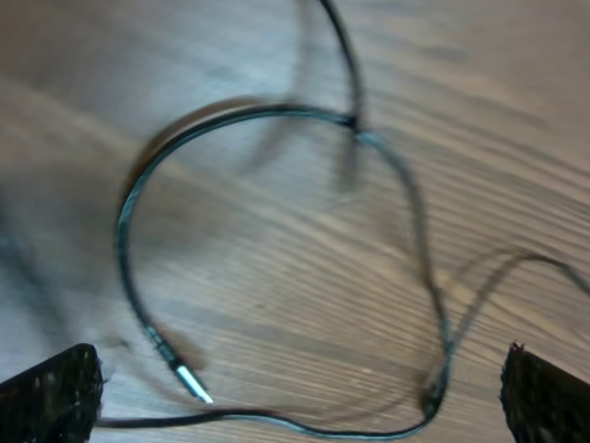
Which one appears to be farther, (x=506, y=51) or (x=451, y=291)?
(x=451, y=291)

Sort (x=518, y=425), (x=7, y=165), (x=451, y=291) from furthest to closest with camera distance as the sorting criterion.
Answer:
(x=451, y=291), (x=7, y=165), (x=518, y=425)

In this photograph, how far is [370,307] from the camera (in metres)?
0.27

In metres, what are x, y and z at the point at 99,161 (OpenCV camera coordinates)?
(-0.088, -0.027, 0.188)

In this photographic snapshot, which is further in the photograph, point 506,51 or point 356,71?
point 506,51

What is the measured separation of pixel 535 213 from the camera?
0.964 ft

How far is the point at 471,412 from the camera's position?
1.106ft

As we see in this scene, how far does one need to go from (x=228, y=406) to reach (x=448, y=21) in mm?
256

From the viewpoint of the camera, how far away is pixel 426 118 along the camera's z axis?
9.44 inches

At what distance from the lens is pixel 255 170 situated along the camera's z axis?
8.42 inches

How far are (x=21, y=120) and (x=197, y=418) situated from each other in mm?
182

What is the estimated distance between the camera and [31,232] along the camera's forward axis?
7.36 inches

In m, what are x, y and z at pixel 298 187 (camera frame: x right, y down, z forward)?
(0.002, -0.018, 0.225)

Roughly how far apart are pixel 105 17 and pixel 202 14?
40 millimetres

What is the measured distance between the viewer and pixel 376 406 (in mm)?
296

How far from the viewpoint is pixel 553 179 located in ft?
0.95

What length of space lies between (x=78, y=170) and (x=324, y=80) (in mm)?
124

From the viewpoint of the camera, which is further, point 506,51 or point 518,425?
point 506,51

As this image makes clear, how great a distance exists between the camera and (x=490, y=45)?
24.0 centimetres

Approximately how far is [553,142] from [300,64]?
0.19 meters

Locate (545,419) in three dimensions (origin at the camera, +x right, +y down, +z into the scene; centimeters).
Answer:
(4.9, 3.8, 7.8)

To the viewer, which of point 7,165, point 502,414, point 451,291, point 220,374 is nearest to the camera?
point 7,165

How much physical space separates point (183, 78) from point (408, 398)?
0.869 ft
